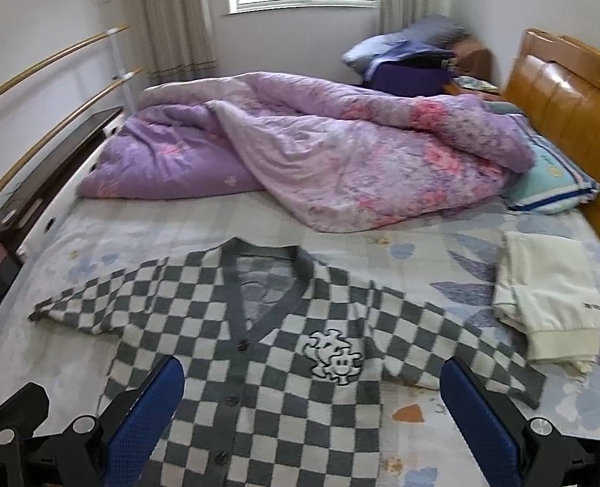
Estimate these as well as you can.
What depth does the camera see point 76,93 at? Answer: 197cm.
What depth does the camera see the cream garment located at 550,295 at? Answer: 57cm.
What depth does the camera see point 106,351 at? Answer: 62cm.
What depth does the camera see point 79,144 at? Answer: 179cm.
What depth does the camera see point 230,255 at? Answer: 80cm.
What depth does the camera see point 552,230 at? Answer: 81cm.
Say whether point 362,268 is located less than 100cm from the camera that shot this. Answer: Yep.
